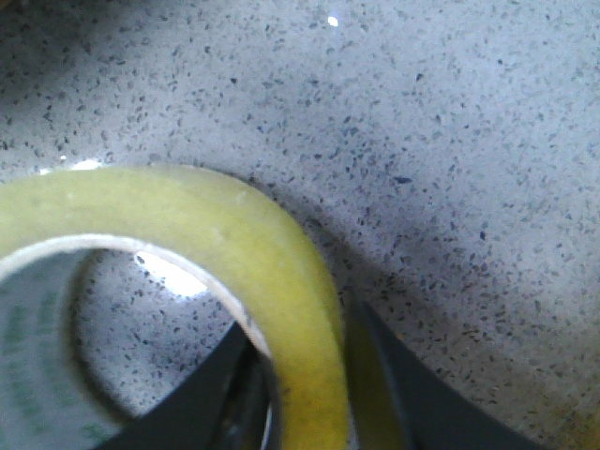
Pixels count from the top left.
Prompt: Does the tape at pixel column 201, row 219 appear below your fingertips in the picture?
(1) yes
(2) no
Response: (2) no

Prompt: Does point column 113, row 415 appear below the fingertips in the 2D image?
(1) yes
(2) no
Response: (1) yes

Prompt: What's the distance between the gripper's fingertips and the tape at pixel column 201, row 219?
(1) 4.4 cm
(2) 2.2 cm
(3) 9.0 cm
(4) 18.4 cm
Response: (1) 4.4 cm

